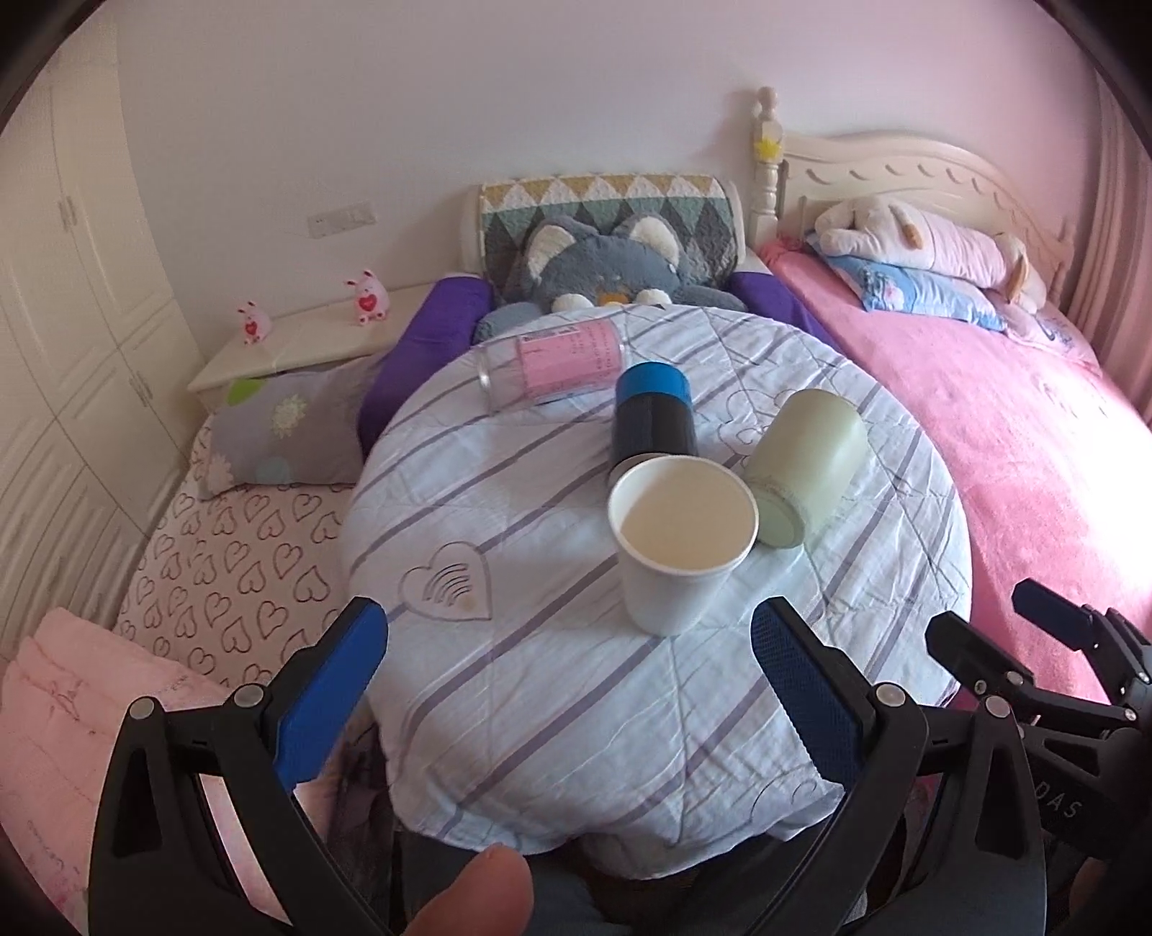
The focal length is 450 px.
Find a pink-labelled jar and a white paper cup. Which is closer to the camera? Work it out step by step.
Pink-labelled jar: at (530, 369), depth ≈ 37.6 cm
White paper cup: at (682, 518), depth ≈ 21.0 cm
Comparison: 21.0 < 37.6
Answer: white paper cup
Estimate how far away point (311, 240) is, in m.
1.172
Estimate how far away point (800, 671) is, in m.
0.082
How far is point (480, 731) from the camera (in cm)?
21.9
